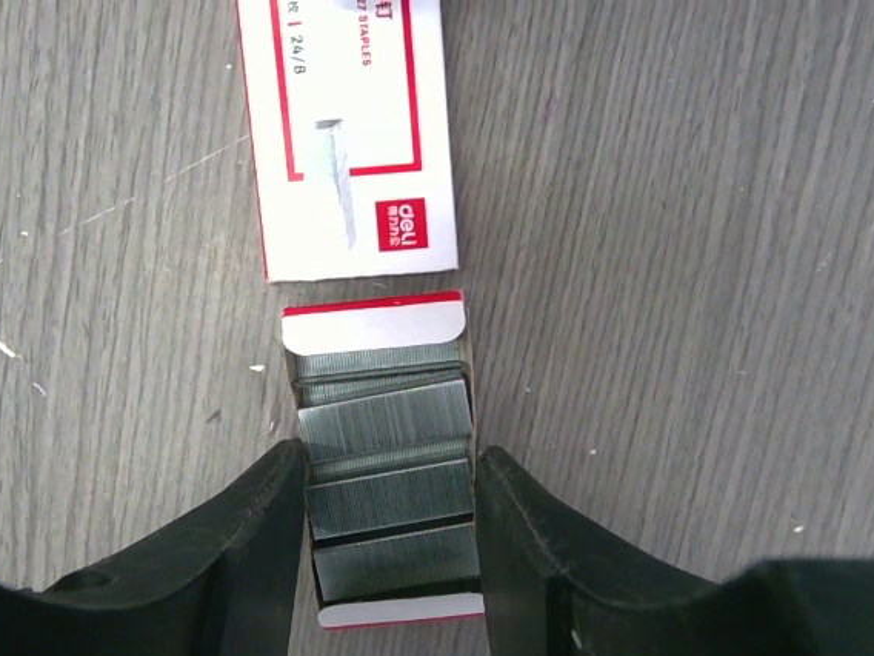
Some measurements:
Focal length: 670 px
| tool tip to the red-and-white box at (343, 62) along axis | 0.048 m |
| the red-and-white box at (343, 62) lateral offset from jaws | 0.008 m to the left |
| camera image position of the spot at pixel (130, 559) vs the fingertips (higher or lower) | lower |
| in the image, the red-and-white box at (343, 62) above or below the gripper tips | above |
